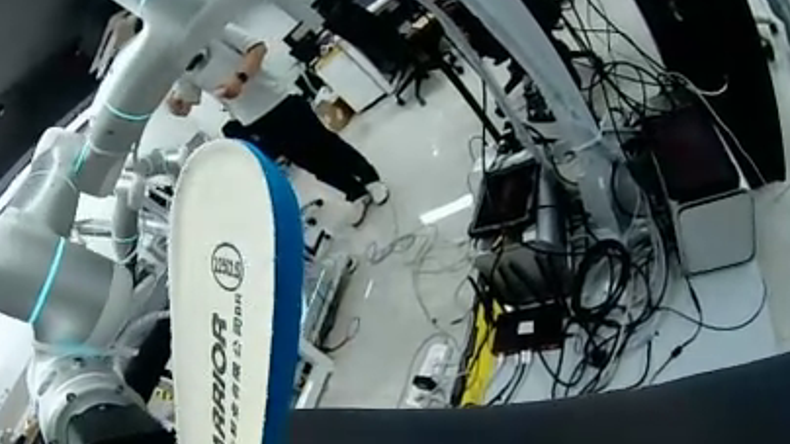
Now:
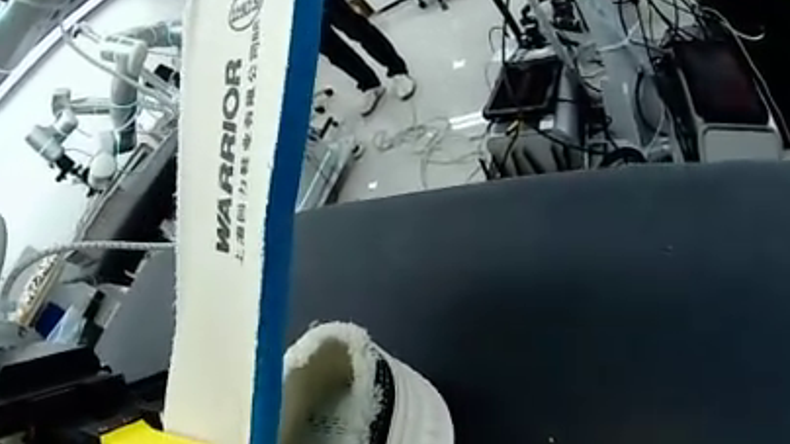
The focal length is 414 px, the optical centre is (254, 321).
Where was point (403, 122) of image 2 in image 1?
[393, 229]
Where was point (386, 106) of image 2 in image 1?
[375, 214]
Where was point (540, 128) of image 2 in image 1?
[524, 240]
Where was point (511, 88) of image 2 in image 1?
[492, 203]
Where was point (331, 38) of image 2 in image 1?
[315, 153]
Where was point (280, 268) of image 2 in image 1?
moved
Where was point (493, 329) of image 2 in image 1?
out of view
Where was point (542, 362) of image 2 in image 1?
out of view
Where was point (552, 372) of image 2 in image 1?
out of view
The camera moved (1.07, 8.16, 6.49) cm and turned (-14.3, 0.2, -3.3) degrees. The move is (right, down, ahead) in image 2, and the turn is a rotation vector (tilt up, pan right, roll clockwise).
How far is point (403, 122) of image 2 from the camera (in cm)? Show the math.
Match in image 1: (393, 229)
Lens distortion: too large to triangulate
Depth by eye ~ 179.6 cm
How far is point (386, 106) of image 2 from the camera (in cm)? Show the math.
Match in image 1: (375, 214)
Lens distortion: too large to triangulate
Depth by eye ~ 200.4 cm
